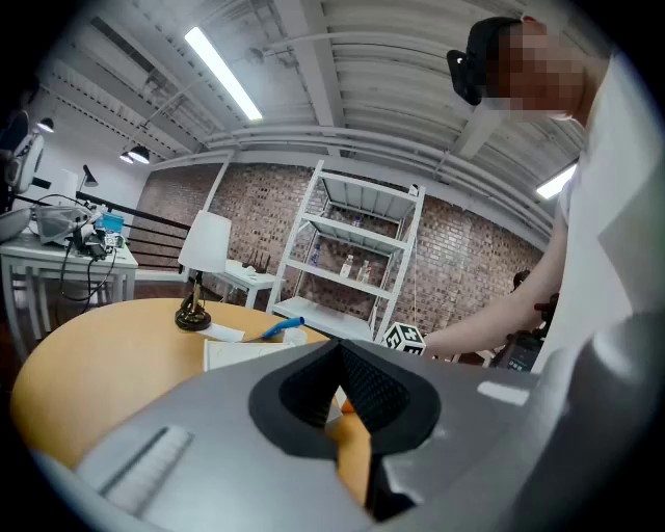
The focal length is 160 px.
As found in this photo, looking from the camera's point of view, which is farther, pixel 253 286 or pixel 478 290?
pixel 478 290

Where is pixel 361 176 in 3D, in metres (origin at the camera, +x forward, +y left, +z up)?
(2.114, -0.397, 1.290)

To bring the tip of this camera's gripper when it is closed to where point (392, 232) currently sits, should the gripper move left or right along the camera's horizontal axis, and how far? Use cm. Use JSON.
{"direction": "right", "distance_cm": 71.7}

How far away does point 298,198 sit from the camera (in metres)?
2.219

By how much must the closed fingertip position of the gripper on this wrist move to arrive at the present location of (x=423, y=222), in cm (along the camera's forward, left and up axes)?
(180.5, -119.6, 60.5)

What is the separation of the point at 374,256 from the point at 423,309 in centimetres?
94.6

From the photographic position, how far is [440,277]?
5.977 feet

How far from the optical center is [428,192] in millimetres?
1946

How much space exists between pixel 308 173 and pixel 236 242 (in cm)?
161.0

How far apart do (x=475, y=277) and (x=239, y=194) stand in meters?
3.974

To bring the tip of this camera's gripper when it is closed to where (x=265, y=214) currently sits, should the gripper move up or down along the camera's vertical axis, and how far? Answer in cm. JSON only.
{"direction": "up", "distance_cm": 82.2}

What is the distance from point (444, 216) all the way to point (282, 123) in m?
2.800

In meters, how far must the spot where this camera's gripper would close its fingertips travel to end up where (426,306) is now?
2.136

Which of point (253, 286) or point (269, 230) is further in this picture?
point (269, 230)

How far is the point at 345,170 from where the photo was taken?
7.057 feet

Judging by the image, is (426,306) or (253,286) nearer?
(253,286)

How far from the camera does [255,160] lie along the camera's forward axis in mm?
2438

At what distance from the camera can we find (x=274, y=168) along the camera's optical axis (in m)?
2.348

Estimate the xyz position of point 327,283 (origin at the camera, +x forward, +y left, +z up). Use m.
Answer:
(1.908, 0.076, -0.239)

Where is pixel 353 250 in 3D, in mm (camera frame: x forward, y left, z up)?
(1907, -243, 157)

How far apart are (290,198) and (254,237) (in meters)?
0.820

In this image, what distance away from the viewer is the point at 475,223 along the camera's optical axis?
5.950 ft

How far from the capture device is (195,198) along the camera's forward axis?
2.681m

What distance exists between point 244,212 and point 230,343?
8.489ft

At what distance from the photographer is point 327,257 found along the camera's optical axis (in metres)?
1.945
